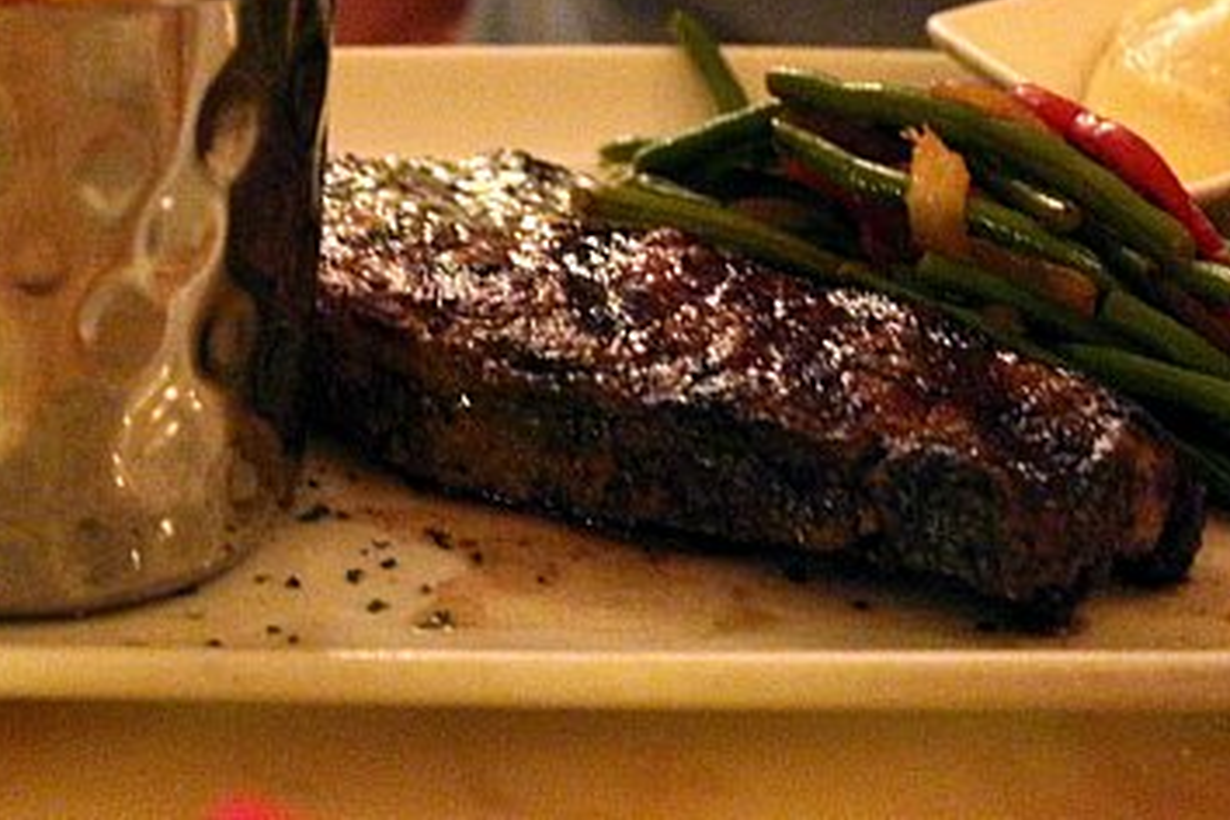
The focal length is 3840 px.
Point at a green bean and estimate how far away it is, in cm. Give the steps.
Position in the image: (998, 147)
Opposite edges: (773, 71), (1186, 231)
Size in the image = √((1186 - 773)² + (231 - 71)²) = 443 px
Real size ≈ 6.5 cm
Distance = focal length × real size / size in the image = 3840 × 6.5 / 443 = 56.3 cm
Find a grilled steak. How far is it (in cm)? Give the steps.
Position in the image: (720, 397)
Opposite edges: (324, 279), (1200, 536)
Size in the image = √((1200 - 324)² + (536 - 279)²) = 913 px
Real size ≈ 12.1 cm
Distance = focal length × real size / size in the image = 3840 × 12.1 / 913 = 50.9 cm
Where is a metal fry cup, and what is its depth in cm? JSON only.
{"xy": [26, 265], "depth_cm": 46.8}
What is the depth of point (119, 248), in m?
0.472
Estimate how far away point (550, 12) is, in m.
0.847
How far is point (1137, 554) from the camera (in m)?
0.492
